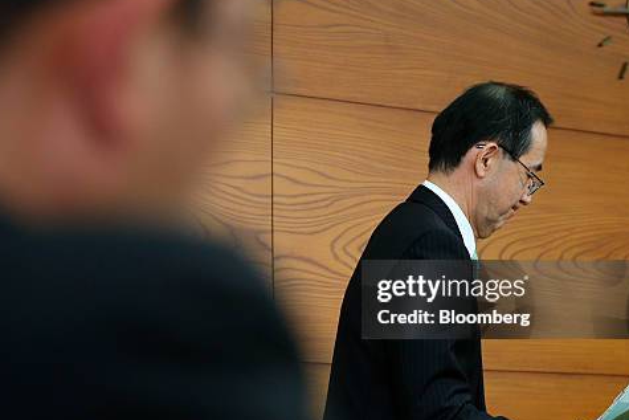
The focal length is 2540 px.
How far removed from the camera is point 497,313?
307 inches

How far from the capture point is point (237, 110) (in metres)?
1.32

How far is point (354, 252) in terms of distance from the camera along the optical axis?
7037 millimetres

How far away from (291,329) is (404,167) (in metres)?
5.96

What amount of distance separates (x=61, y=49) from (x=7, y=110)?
0.05m

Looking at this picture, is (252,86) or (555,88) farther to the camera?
(555,88)

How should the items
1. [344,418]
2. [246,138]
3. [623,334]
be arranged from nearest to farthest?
[344,418]
[246,138]
[623,334]

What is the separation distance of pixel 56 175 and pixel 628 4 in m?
7.05

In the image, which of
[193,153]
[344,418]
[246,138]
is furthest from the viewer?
[246,138]

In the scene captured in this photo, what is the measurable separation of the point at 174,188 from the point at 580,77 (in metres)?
6.75

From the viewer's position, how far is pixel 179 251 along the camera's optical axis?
4.07 ft

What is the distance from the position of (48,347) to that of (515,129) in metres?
3.57

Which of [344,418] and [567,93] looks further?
[567,93]

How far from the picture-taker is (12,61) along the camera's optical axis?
51.6 inches

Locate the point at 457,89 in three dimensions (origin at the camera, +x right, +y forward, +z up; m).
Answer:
(0.42, 7.41, 0.35)

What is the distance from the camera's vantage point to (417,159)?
730 cm

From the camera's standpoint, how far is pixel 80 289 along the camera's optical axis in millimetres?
1231

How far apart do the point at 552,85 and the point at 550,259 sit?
0.54 metres

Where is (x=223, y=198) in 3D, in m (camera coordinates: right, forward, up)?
(-0.24, 6.59, 0.03)

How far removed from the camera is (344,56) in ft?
23.1

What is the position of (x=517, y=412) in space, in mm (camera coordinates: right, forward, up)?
(602, 7554, -602)

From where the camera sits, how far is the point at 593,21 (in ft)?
26.4
